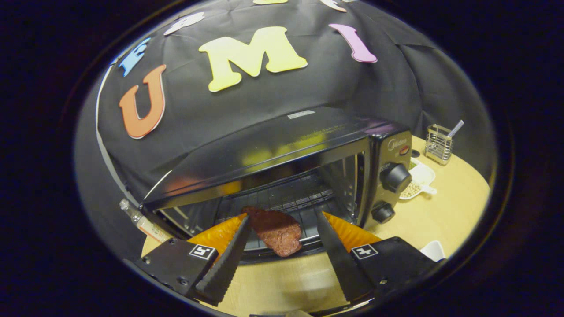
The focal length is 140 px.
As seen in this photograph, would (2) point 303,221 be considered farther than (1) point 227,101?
No

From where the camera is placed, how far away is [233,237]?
95mm

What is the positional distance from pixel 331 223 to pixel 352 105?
542mm

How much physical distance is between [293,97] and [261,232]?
459 mm

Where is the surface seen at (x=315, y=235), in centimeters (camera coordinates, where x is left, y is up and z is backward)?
(-4.4, -12.9, -18.1)

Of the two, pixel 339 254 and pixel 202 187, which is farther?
pixel 202 187

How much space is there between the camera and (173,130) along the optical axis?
1.278 feet

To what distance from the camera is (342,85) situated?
0.45 m

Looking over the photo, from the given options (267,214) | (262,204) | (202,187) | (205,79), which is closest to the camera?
(202,187)

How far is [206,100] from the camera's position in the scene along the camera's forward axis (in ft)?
1.28

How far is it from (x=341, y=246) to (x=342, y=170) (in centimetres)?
12.3

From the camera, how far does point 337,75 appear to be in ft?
1.40

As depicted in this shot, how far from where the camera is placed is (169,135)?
0.39 metres

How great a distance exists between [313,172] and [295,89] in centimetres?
33.6

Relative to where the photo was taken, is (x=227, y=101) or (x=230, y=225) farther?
(x=227, y=101)

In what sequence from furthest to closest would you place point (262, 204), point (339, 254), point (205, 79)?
point (205, 79), point (262, 204), point (339, 254)

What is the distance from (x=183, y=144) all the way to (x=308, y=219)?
0.49 meters

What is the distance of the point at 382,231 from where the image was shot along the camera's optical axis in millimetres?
175

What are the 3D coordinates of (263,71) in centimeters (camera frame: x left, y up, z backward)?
(7.7, 35.5, -39.2)

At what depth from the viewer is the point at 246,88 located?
16.01 inches

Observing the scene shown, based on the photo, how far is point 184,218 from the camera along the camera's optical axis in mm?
156

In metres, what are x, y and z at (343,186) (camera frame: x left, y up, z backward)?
(-0.085, -0.045, -0.197)

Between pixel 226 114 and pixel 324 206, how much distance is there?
0.43 m
